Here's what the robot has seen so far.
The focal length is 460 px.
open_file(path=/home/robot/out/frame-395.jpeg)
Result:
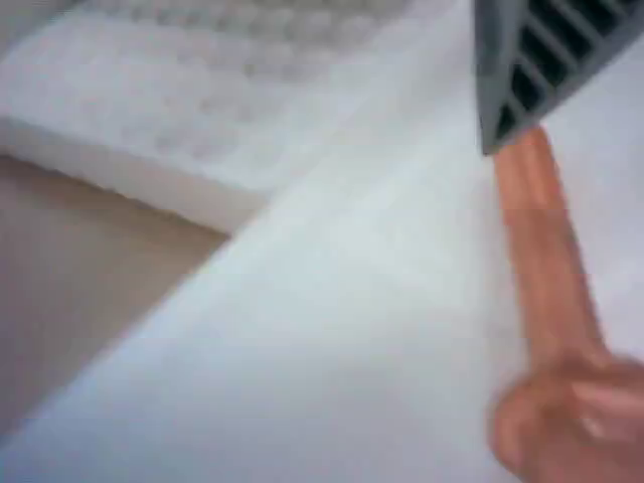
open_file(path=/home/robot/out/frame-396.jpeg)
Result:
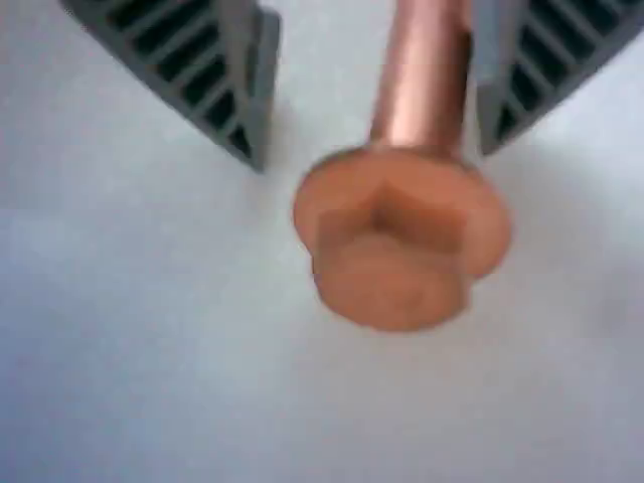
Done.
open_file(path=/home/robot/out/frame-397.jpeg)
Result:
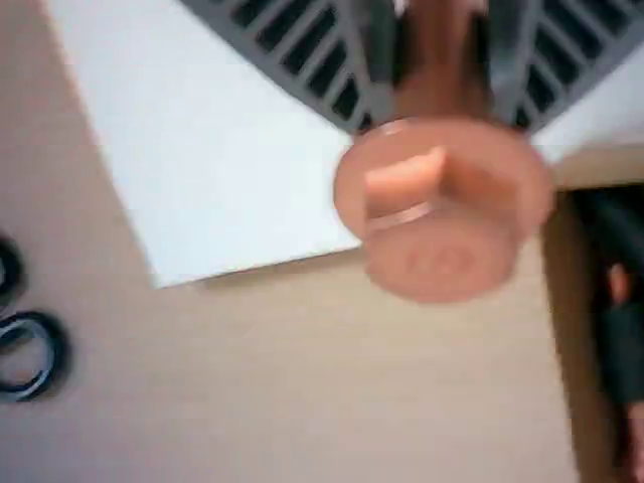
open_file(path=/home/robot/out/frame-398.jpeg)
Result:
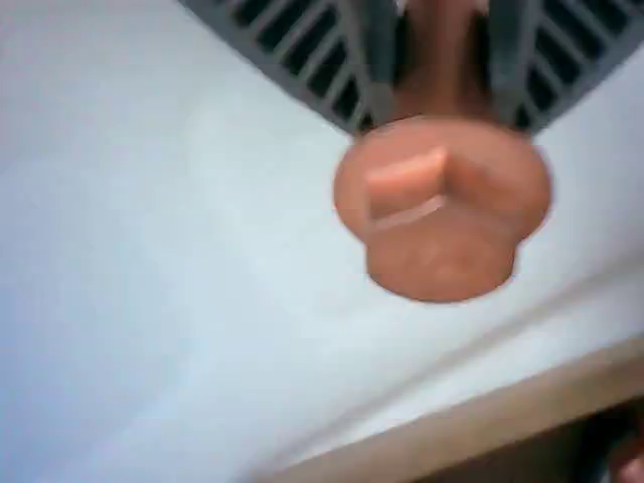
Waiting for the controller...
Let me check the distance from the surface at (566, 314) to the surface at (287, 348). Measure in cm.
12
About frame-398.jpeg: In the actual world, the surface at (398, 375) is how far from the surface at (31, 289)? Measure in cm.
15
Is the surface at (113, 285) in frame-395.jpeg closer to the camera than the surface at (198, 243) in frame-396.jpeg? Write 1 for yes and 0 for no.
0
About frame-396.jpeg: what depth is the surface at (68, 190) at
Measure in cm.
12
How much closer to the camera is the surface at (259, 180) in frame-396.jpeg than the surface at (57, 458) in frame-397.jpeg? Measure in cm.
11
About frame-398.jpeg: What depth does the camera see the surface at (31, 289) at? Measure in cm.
18
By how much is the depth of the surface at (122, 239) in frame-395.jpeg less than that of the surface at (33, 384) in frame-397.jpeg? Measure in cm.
8
